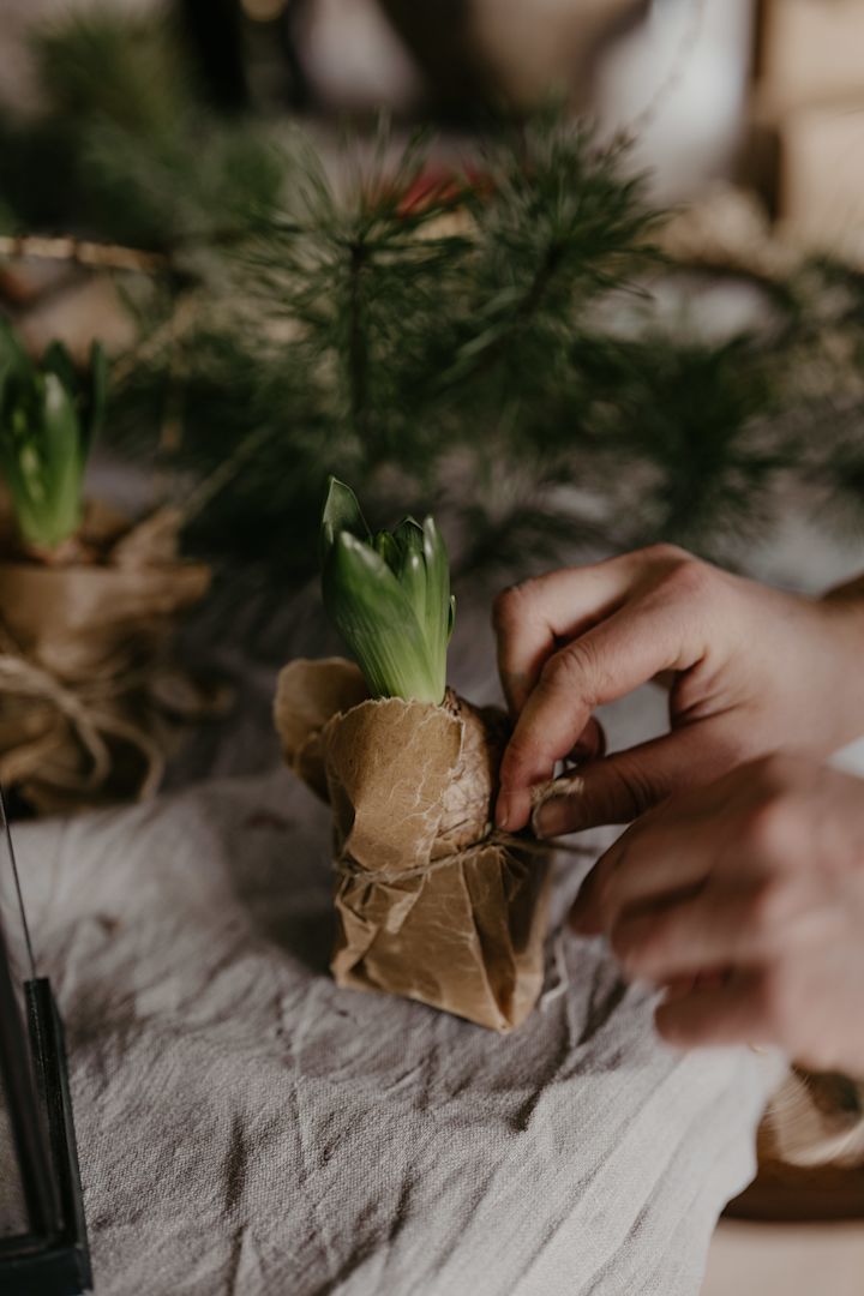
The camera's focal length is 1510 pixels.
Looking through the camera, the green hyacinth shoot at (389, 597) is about 38.6 cm away.
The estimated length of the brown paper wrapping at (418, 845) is 11.5 cm.
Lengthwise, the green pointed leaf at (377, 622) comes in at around 4.7 cm.
